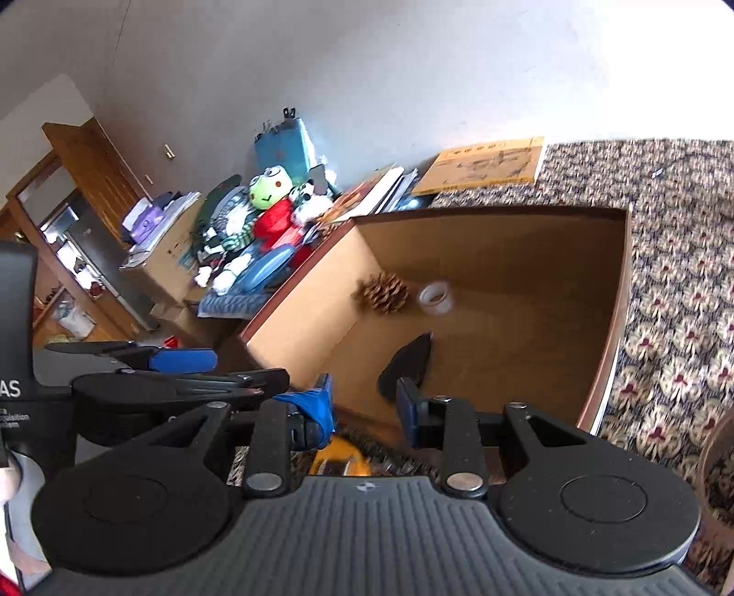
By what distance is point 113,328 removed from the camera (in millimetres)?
2058

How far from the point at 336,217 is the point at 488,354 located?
517 mm

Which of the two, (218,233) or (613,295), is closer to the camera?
(613,295)

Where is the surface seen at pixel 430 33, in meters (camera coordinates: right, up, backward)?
(0.127, 0.542, -0.531)

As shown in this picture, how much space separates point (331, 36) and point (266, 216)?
48.7 centimetres

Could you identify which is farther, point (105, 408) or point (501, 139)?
point (501, 139)

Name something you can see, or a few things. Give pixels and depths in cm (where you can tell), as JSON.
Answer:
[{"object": "pine cone", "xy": [384, 292], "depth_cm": 42.1}, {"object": "open cardboard box", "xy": [610, 321]}, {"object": "clear tape roll", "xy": [435, 297]}]

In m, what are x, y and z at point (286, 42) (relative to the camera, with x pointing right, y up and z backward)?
(-0.215, 0.683, -0.698)

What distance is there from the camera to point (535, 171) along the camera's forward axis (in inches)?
19.58

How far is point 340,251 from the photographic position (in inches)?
16.58

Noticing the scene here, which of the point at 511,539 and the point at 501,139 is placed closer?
the point at 511,539

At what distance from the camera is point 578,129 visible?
516 millimetres

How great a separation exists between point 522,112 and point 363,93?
1.265ft

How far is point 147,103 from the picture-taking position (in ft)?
4.00

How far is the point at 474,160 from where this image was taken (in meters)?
0.63

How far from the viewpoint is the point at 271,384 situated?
0.612ft

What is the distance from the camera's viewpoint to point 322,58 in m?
0.70

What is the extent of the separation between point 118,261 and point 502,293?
13.340ft
